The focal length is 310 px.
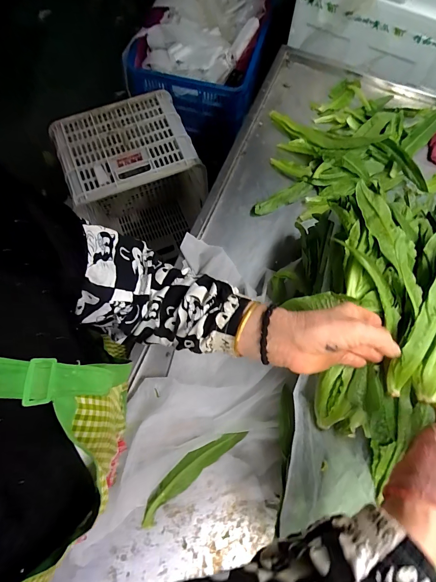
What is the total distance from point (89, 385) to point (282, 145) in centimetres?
61.9

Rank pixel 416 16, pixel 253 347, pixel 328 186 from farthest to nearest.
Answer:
pixel 416 16
pixel 328 186
pixel 253 347

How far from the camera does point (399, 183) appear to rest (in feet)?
2.11

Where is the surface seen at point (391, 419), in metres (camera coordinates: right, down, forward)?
(0.211, 0.156, 0.374)

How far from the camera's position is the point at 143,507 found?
0.48 metres

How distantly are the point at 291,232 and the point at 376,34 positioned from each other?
716 mm

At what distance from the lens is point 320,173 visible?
2.084 ft

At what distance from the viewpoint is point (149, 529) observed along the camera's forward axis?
477 mm

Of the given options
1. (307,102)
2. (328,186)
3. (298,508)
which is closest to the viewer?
(298,508)

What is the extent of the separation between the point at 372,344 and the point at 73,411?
269 mm

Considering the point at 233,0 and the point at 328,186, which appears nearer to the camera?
the point at 328,186

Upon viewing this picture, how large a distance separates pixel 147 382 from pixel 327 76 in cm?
80.2

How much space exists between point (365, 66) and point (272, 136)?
20.45 inches

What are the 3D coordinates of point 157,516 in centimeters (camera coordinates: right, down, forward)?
(-9.4, 35.4, 48.2)

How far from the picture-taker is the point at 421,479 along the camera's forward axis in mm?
241

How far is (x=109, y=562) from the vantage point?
0.47 metres

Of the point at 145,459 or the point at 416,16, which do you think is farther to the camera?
the point at 416,16

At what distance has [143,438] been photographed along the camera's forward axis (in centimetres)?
49.7

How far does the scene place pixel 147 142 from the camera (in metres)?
0.98

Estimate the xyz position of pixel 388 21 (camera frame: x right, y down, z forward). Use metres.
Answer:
(0.458, -0.724, 0.827)

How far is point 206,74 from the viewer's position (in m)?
1.08

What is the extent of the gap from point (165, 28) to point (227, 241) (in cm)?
89.3

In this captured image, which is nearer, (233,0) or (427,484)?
(427,484)
